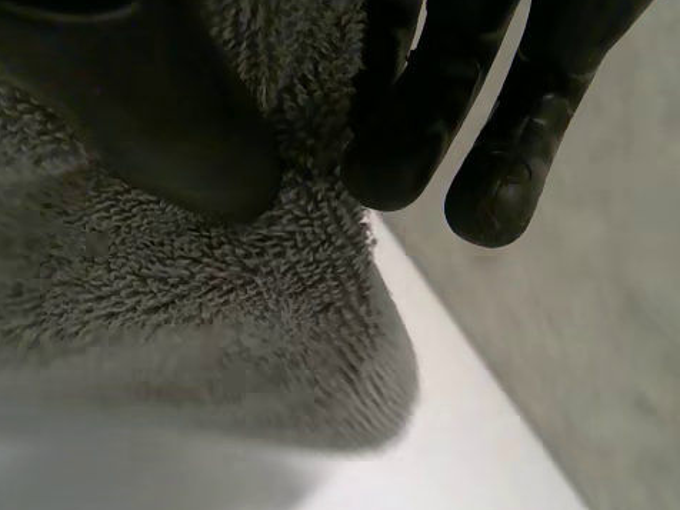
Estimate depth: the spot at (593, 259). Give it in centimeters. Its depth is about 56.7 centimeters.
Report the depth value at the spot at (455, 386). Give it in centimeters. Maybe 53.7 centimeters.
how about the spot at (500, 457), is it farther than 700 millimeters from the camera no
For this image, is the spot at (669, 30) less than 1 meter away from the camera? yes
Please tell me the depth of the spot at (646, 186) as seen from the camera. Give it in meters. Looks like 0.542 meters.
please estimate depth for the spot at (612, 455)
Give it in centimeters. Roughly 57.2 centimeters.
